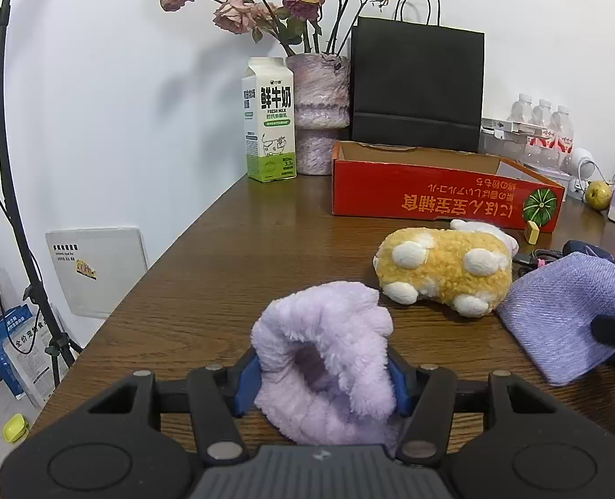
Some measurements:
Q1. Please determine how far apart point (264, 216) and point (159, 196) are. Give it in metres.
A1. Point (159, 196) lies at a distance from point (264, 216) of about 0.514 metres.

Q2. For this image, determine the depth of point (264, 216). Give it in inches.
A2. The distance from the camera to point (264, 216) is 16.5 inches.

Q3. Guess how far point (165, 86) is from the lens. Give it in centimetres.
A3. The range from the camera to point (165, 86) is 68.1 centimetres.

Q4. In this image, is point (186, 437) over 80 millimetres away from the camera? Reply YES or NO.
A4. YES

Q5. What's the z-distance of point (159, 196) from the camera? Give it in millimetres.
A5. The range from the camera to point (159, 196) is 800 millimetres.

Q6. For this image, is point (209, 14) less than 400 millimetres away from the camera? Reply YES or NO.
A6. NO

